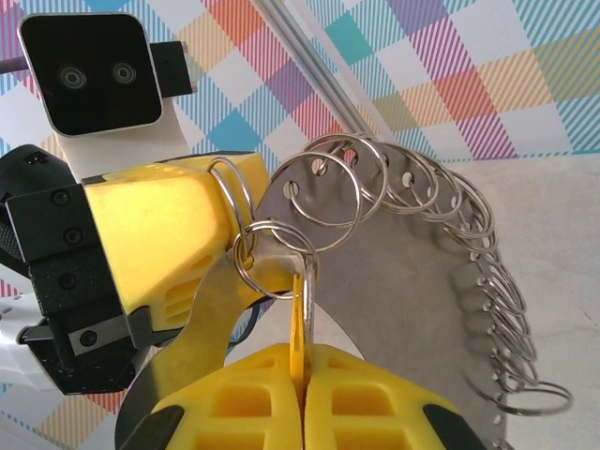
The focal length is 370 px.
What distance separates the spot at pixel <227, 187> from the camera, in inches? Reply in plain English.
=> The z-distance from the camera to the spot at pixel <227, 187> is 3.2 in.
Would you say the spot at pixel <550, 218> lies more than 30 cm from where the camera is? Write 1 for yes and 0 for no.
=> 1
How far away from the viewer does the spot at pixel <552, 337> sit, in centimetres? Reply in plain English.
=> In camera coordinates, the spot at pixel <552, 337> has a depth of 37.0 cm.
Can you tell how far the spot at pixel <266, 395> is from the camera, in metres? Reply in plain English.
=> The distance between the lens and the spot at pixel <266, 395> is 0.071 m.
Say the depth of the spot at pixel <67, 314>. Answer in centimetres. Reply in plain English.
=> The distance between the lens and the spot at pixel <67, 314> is 13.4 cm.
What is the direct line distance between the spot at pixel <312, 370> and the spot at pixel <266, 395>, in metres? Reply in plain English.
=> Straight-line distance, the spot at pixel <312, 370> to the spot at pixel <266, 395>: 0.011 m.
